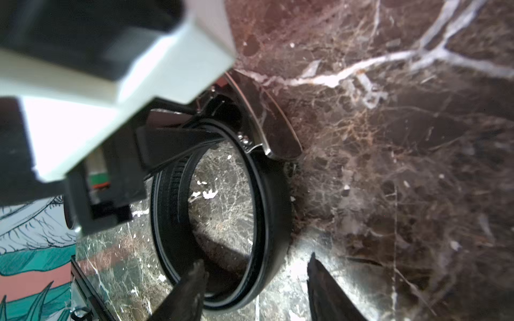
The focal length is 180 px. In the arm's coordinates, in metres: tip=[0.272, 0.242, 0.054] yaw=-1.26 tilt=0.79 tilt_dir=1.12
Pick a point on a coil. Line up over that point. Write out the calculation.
Coil: at (278, 211)
Where the gripper would land: (273, 255)
Error right in the image ≈ 0.000 m
Error up in the image ≈ 0.024 m
Image right, in the arm's axes = (cos(yaw), sin(yaw)) = (cos(-1.26), sin(-1.26)) = (0.306, -0.952)
Image up, in the arm's axes = (-sin(yaw), cos(yaw)) = (0.952, 0.306)
Move = error right · image right + error up · image up = 0.000 · (0.306, -0.952) + 0.024 · (0.952, 0.306) = (0.023, 0.007) m
Goal = tip + move = (0.272, 0.242) + (0.023, 0.007) = (0.295, 0.249) m
Distance to move = √(0.023² + 0.007²) = 0.024 m
Lined up already (within 0.02 m)? 0.024 ≥ 0.02, so no
